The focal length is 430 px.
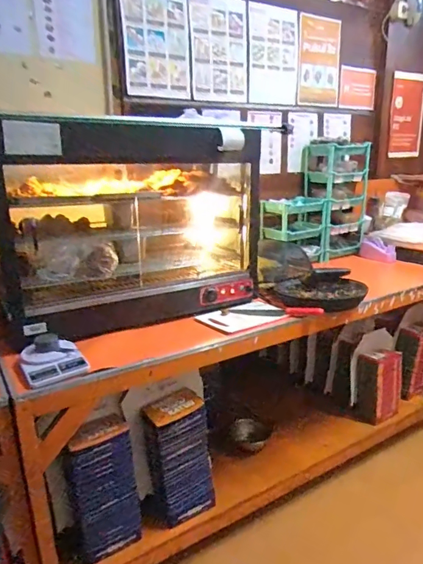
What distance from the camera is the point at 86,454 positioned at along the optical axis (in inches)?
48.87

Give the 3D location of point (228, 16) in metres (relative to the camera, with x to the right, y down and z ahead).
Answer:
(0.073, -1.126, 1.887)

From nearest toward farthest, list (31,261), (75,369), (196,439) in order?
(75,369) < (31,261) < (196,439)

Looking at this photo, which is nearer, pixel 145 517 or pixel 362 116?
pixel 145 517

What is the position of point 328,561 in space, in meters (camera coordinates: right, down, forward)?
(0.410, 0.980, 1.468)

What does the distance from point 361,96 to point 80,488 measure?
2.329 metres

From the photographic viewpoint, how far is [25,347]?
4.002 feet

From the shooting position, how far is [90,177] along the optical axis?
1.658 meters

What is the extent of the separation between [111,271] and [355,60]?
1875 mm

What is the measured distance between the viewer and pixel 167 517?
1.424 m

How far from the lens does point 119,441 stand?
1302 millimetres

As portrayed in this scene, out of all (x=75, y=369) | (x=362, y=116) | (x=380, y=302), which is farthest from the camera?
(x=362, y=116)

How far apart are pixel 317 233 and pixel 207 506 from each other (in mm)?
1406

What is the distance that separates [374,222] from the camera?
253.0 centimetres

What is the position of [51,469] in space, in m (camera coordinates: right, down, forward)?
(-0.434, 0.509, 1.166)

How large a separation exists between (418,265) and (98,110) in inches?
65.34

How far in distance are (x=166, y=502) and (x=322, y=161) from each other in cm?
178.3

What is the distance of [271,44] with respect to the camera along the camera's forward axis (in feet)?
6.787

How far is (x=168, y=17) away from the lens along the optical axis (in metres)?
1.766

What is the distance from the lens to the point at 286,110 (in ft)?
7.186

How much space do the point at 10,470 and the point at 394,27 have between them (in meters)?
2.721

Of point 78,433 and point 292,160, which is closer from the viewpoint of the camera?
point 78,433

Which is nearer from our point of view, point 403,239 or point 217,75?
point 217,75
